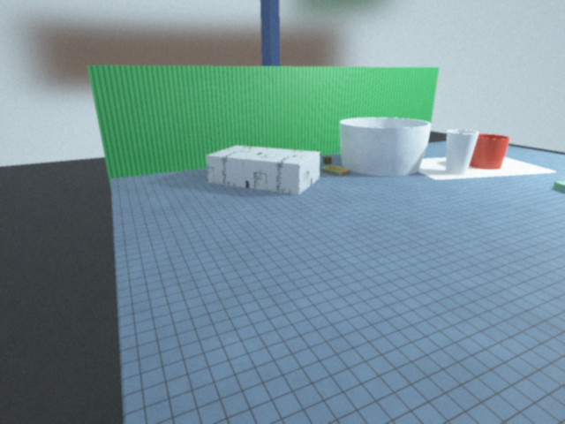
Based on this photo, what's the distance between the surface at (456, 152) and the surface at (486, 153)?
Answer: About 11.6 cm
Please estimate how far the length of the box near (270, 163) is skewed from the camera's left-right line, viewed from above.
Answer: About 24 deg
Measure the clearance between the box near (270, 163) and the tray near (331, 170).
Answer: About 4.9 cm
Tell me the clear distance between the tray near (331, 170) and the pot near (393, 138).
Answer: About 1.7 cm
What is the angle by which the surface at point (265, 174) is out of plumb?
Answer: About 0 deg
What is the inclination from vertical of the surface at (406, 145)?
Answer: About 4 deg
